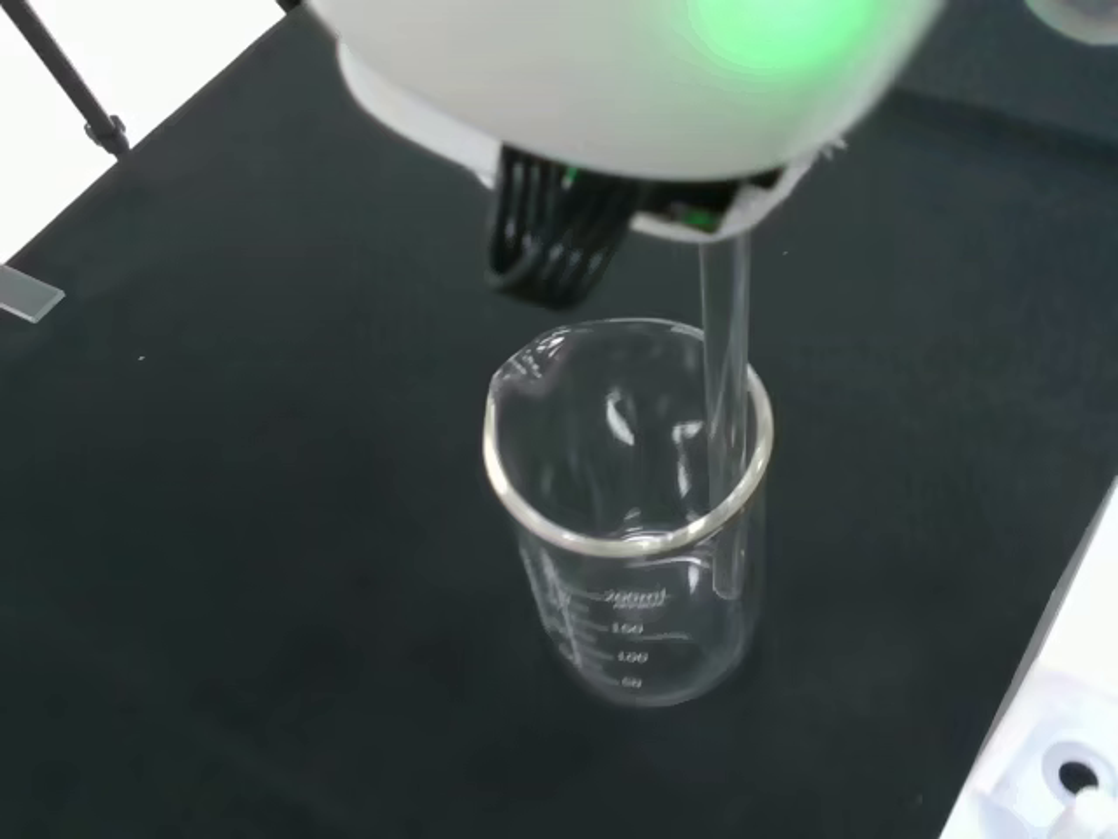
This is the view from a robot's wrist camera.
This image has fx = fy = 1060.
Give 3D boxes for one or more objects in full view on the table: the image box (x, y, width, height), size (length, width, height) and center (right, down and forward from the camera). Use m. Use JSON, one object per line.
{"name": "clear glass beaker", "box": [484, 320, 290, 386], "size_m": [0.065, 0.065, 0.098], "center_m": [0.022, 0.031, 0.287]}

